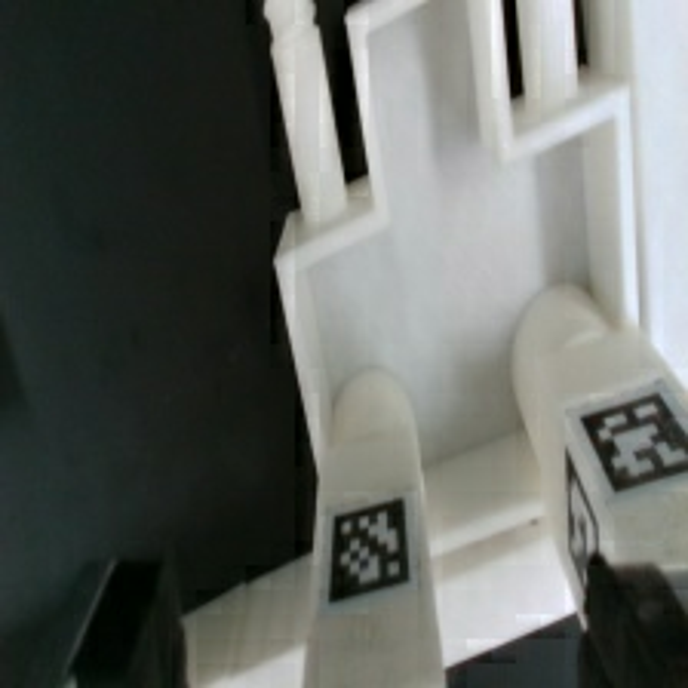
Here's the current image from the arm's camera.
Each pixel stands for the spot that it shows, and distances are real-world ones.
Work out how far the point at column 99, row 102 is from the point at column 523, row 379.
approx. 154 mm

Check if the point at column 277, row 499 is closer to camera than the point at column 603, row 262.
nope

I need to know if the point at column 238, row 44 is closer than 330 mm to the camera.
yep

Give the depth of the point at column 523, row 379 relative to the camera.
approx. 168 mm

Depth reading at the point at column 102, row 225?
approx. 173 mm

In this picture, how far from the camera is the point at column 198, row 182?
approx. 169 mm

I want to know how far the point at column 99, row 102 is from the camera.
approx. 164 mm

